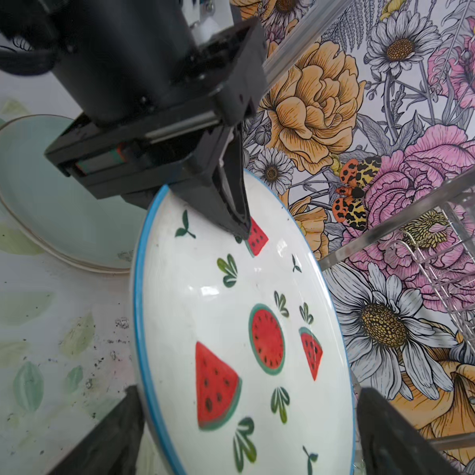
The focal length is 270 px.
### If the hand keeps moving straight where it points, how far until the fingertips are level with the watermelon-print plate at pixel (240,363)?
Along where the gripper points, the separation between its tips and the watermelon-print plate at pixel (240,363) is 4.0 centimeters.

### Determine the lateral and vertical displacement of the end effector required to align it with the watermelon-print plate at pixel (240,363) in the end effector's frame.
To center the watermelon-print plate at pixel (240,363) on the tool axis, the gripper moves 0.5 centimeters left and 2.6 centimeters down.

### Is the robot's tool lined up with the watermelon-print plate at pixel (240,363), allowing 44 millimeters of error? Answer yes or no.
Yes

